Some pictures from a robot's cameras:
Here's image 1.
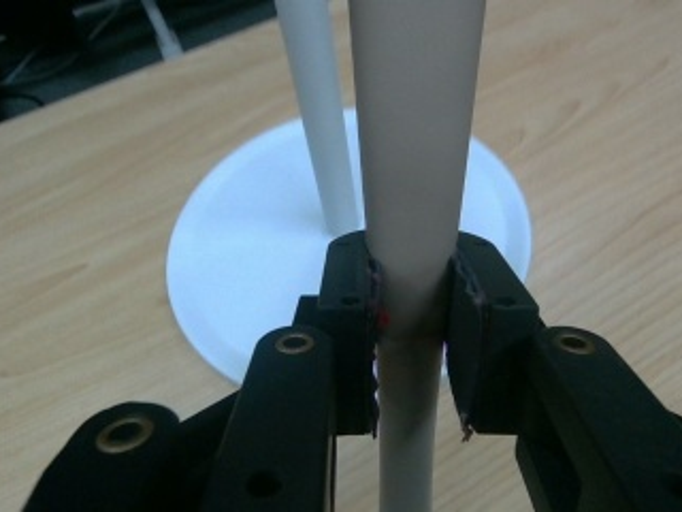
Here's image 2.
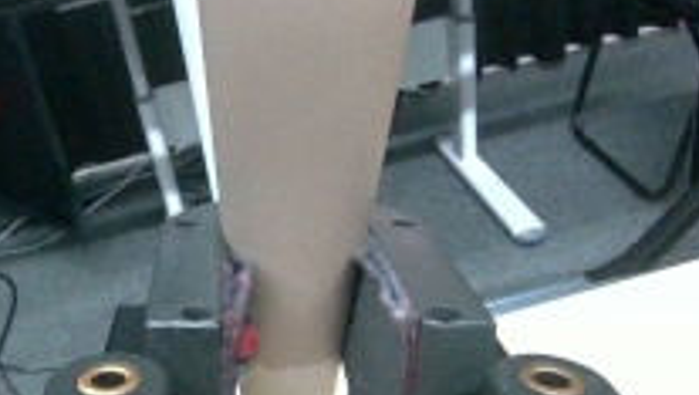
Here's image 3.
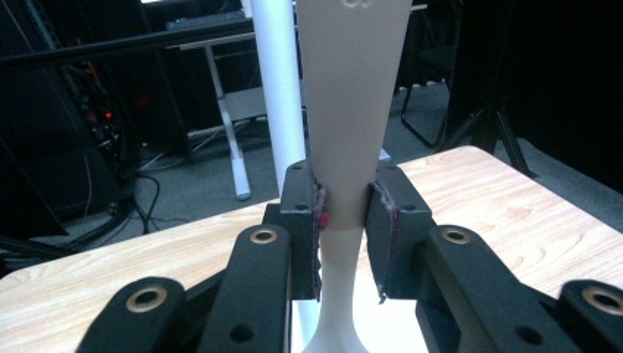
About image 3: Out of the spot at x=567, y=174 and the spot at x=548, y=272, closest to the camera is the spot at x=548, y=272.
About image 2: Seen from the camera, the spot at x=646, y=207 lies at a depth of 1.688 m.
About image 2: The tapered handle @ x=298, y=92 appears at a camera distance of 0.077 m.
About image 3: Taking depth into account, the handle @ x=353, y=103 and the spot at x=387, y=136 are 1.844 m apart.
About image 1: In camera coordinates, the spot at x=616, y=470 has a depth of 0.048 m.
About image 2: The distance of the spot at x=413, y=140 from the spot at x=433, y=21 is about 0.339 m.
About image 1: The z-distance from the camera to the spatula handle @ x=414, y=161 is 0.074 m.
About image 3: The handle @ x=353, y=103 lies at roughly 0.072 m from the camera.
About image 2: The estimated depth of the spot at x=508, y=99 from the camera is 2.199 m.
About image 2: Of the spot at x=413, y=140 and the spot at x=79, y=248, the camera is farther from the spot at x=413, y=140.
